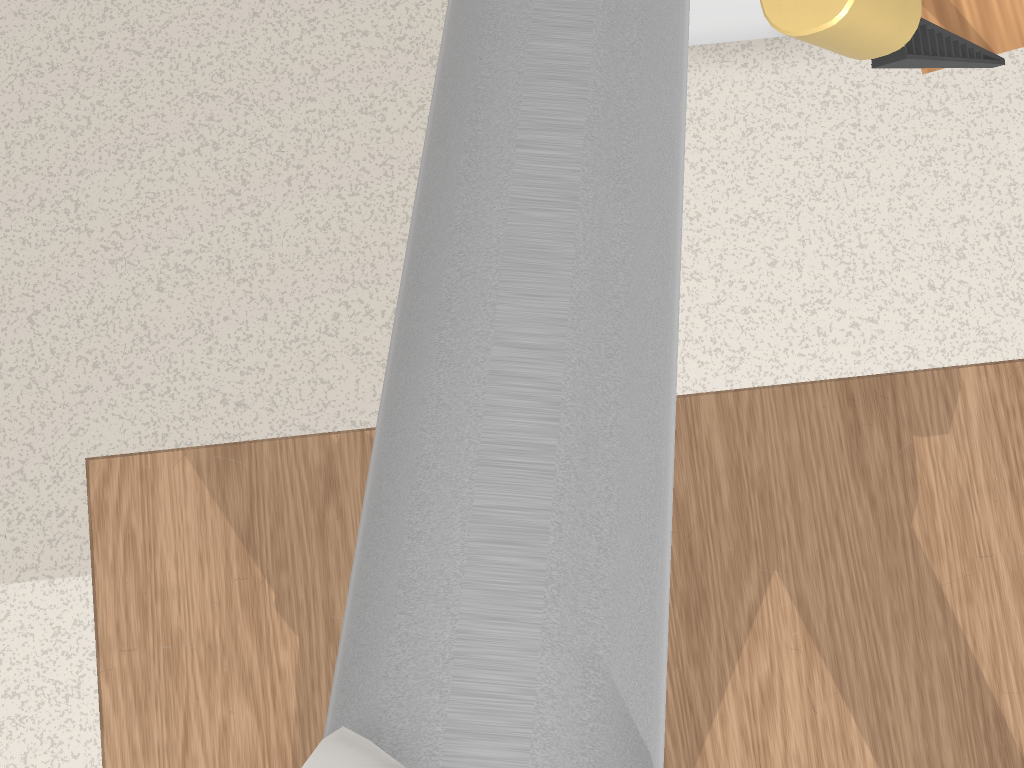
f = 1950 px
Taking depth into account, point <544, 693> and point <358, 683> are 33 millimetres apart.
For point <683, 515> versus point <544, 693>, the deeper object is point <683, 515>.
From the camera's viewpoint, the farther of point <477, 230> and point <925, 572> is point <925, 572>.
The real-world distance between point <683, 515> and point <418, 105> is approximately 1126 millimetres.
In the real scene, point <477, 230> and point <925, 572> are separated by 657 millimetres, point to point.
